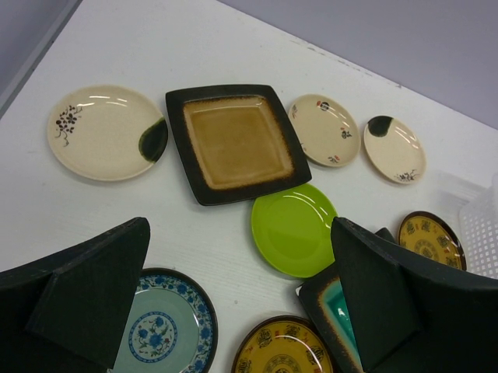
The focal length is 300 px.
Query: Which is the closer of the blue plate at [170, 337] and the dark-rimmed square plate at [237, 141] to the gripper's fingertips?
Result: The blue plate.
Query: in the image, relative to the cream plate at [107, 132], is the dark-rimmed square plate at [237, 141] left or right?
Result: Right.
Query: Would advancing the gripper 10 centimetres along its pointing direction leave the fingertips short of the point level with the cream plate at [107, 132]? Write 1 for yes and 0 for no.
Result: 1
